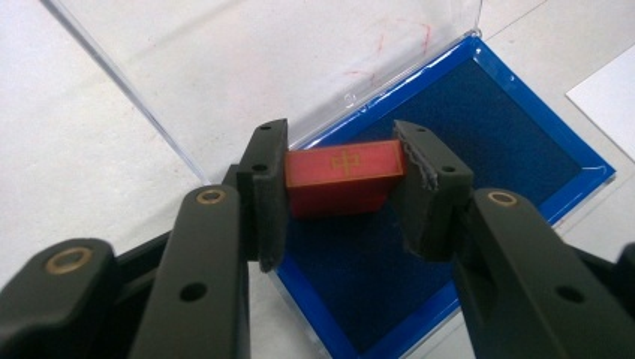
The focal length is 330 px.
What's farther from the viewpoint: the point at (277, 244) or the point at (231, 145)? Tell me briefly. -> It's the point at (231, 145).
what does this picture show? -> A dark two-jaw gripper grasps a red block marked with a gold character over an open blue pad on a white surface.
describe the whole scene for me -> A dark gripper is holding a small red block with a gold character on its face, above a dark blue pad with a bright blue rim. The pad looks like an ink pad in a case with a clear lid, open on a white surface. There are faint red marks toward the top and part of a white sheet or card at the right edge.
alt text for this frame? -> Robot gripper holding a red block over a blue ink pad.
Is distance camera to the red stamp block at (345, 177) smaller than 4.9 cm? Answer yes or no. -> No.
